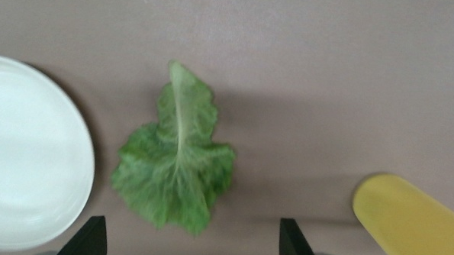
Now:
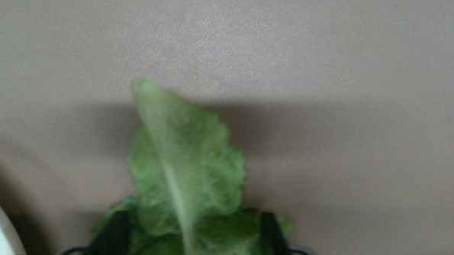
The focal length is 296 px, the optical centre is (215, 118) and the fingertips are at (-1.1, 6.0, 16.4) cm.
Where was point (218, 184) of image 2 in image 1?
[201, 120]
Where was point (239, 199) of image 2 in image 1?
[211, 132]
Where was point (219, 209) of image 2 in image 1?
[199, 134]
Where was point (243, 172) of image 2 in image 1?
[216, 118]
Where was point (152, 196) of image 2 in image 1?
[166, 122]
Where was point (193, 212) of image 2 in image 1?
[185, 132]
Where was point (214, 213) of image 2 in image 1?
[196, 136]
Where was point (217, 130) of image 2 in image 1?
[205, 92]
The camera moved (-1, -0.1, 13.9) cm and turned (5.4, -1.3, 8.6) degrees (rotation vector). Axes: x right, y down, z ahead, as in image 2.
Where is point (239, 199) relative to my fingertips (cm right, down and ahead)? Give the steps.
Match in image 1: (211, 132)
Lens distortion: small
Without the rotation = (211, 132) rotated by (-5.4, 1.3, -8.6) degrees = (222, 160)
Parallax in y = 160 − 199 = -39 px
Pixels from centre = 160 − 118 = 42 px
Depth = (focal length × move down − pixels from centre × move ahead) / parallax = (296 × (-0.1) − 42 × 13.9) / (-39) = (-29.6 − 583.8) / (-39) = -613.4 / (-39) = 15.7 cm
Right of the camera = (x − centre x) × depth / focal length = (239 − 215) × 15.7 / 296 = 1.3 cm
Down from the camera = (y − centre y) × depth / focal length = (199 − 118) × 15.7 / 296 = 4.3 cm
From the fingertips = (right, down, depth) − fingertips = (1.3, 4.3, 15.7) − (-1.1, 6.0, 16.4) = (2.4, -1.7, -0.7) cm
Would the fingertips close on that exact spot? maybe
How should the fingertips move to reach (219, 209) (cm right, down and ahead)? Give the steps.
Match in image 1: (199, 134)
Lens distortion: small
Without the rotation = (199, 134) rotated by (-5.4, 1.3, -8.6) degrees = (210, 164)
Parallax in y = 164 − 209 = -45 px
Pixels from centre = 164 − 118 = 46 px
Depth = (focal length × move down − pixels from centre × move ahead) / parallax = (296 × (-0.1) − 46 × 13.9) / (-45) = (-29.6 − 639.4) / (-45) = -669 / (-45) = 14.9 cm
Right of the camera = (x − centre x) × depth / focal length = (219 − 215) × 14.9 / 296 = 0.2 cm
Down from the camera = (y − centre y) × depth / focal length = (209 − 118) × 14.9 / 296 = 4.6 cm
From the fingertips = (right, down, depth) − fingertips = (0.2, 4.6, 14.9) − (-1.1, 6.0, 16.4) = (1.3, -1.4, -1.5) cm
Would the fingertips close on that exact spot? maybe
